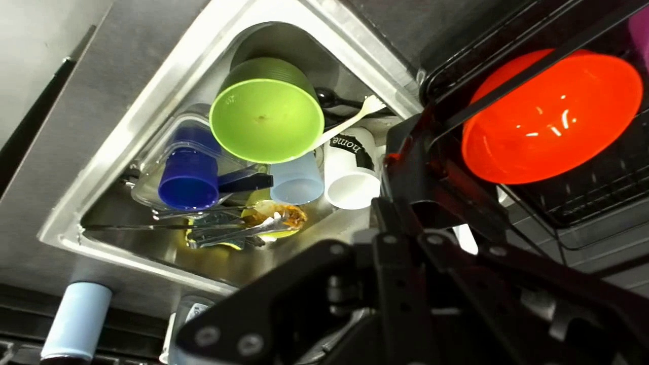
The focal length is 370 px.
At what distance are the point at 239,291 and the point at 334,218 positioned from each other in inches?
23.76

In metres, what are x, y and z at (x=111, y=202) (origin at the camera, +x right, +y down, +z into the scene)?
(-0.335, 0.030, 0.585)

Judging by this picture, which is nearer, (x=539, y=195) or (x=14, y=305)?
(x=539, y=195)

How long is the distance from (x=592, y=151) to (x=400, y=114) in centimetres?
18.2

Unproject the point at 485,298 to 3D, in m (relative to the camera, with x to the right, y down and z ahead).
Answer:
(0.039, 0.028, 0.091)

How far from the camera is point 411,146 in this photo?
327 mm

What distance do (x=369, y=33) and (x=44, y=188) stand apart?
17.06 inches

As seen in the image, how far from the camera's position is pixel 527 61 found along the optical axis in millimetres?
294

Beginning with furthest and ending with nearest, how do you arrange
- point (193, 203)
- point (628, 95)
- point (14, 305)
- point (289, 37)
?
1. point (14, 305)
2. point (193, 203)
3. point (289, 37)
4. point (628, 95)

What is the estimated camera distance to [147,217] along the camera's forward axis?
0.61 meters

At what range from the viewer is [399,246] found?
122mm

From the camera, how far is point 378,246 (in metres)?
0.12

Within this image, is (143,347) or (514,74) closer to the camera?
(514,74)

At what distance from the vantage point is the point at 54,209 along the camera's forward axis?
0.49 m

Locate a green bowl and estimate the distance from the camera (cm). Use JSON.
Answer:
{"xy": [266, 121], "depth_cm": 51.9}

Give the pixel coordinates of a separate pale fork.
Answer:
[369, 104]

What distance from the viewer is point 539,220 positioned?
1.665ft

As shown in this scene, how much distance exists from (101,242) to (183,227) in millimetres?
120

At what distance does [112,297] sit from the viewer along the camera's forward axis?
2.285 ft
